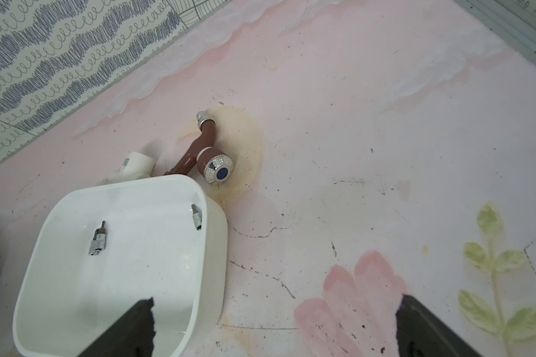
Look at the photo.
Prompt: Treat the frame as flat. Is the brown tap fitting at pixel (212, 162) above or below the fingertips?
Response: above

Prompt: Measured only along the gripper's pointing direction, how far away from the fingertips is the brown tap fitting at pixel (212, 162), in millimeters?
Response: ~205 millimeters

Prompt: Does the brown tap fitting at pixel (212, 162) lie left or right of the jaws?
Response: left

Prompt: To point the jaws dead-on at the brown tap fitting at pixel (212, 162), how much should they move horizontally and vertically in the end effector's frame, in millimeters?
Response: 71 millimeters left, then 44 millimeters down

